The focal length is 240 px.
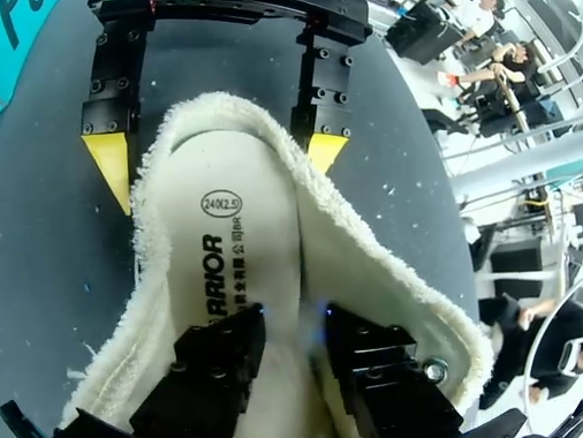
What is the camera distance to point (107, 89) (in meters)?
0.061

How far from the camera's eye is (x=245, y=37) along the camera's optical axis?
0.152 metres

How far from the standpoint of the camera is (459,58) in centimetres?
224.0

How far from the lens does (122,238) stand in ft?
0.339

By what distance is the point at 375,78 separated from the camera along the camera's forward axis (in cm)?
19.5

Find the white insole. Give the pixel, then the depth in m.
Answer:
(236,244), 0.102 m

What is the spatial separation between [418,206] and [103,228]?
217 mm

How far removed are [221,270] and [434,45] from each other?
2222mm

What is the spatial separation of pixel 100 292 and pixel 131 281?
0.067 ft

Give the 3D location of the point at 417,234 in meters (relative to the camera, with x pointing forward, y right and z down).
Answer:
(0.172, 0.098, 0.012)

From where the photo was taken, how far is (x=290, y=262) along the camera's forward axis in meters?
0.107

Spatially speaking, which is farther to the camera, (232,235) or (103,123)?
(232,235)

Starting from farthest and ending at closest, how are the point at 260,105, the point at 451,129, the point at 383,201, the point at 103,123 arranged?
the point at 451,129, the point at 383,201, the point at 260,105, the point at 103,123

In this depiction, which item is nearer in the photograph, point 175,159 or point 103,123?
point 103,123

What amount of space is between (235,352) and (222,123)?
0.095 m

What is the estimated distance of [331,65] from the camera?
96 millimetres

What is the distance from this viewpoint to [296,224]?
108 mm

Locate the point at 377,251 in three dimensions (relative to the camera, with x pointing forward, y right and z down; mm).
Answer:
(85, 31, 12)
